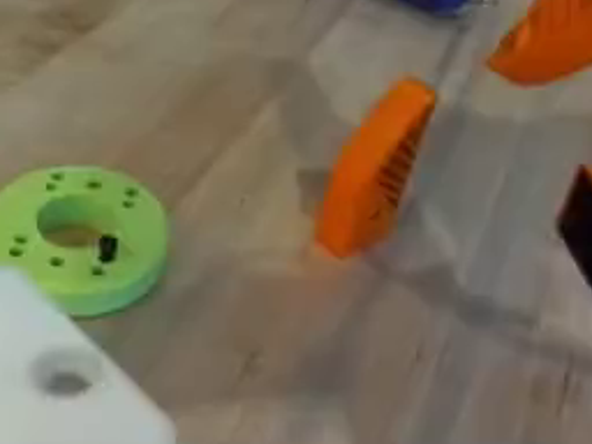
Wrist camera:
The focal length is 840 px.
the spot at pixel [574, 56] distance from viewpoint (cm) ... 31.7
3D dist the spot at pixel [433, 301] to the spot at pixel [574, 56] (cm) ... 14.7
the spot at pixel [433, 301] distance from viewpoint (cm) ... 42.1
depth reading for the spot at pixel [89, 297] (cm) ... 35.5
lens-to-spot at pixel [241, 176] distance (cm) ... 46.5
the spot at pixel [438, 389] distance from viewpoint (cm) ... 38.0
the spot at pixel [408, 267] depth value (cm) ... 43.6
